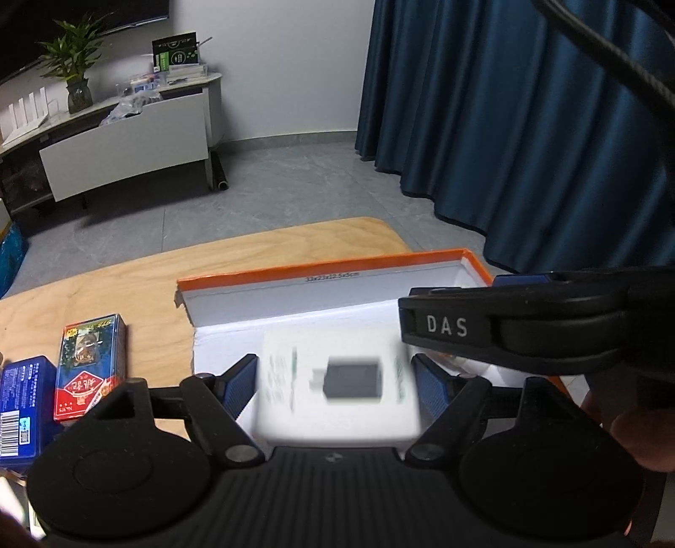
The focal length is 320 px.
Prompt: how far is point (507, 47) from point (271, 253) in real life
Answer in metres. Digits only.
Response: 0.905

Prompt: how far is point (370, 57) from point (473, 485) in real life
Answer in metres. Digits only.
Response: 1.477

Prompt: how far is point (522, 467) from point (570, 170) in real life
Answer in metres. Digits only.
Response: 0.847

Prompt: Tell me how far into the scene point (507, 47) sits, measured from the camera. Answer in metres. Digits only.
Response: 0.598

Prompt: Where along the depth axis is point (473, 485), counting from the camera (metres)? Digits only.
Response: 0.047

